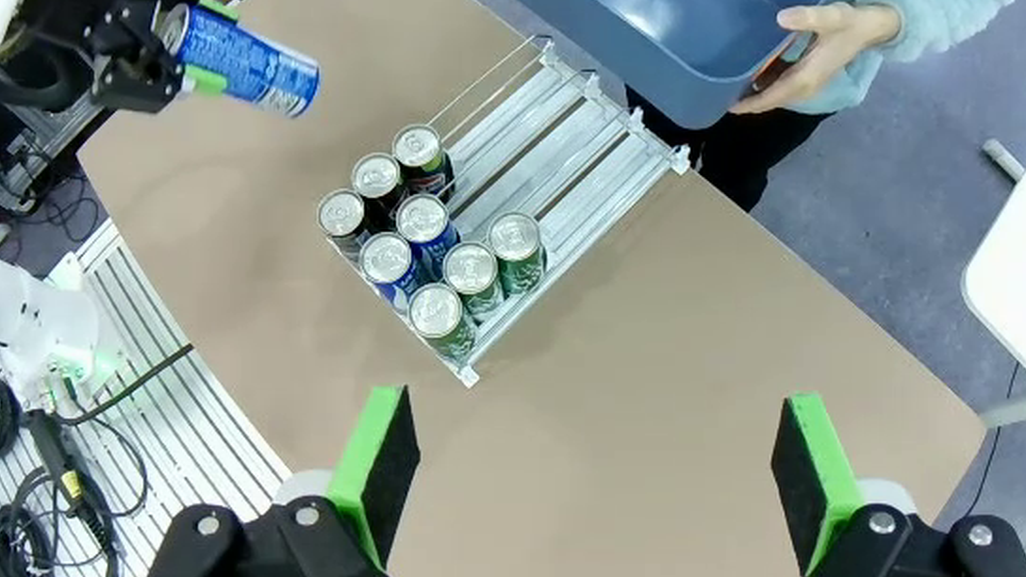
1. If something is placed just left of the blue can at (227,59) in the picture, is it on the side of the blue can at (227,59) that faces the green beverage can at (515,240)?
no
2. Suppose someone rolled the blue can at (227,59) directly at the green beverage can at (515,240). Would it head toward the right or left of the photo?
right
3. Were both items moved onto the same ray from the camera without changing their distances, which would be the occluder, the blue can at (227,59) or the green beverage can at (515,240)?
the blue can
